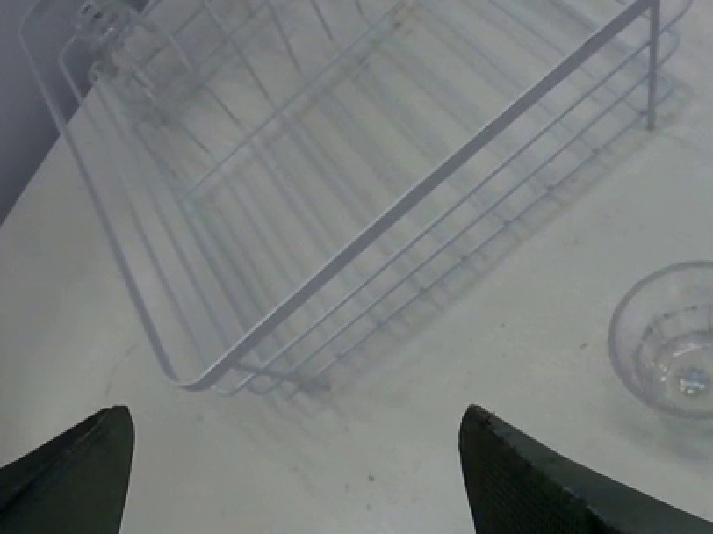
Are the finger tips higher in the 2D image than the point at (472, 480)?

yes

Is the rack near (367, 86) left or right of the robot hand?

right

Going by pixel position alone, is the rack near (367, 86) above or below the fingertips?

above

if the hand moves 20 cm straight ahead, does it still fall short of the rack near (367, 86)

yes

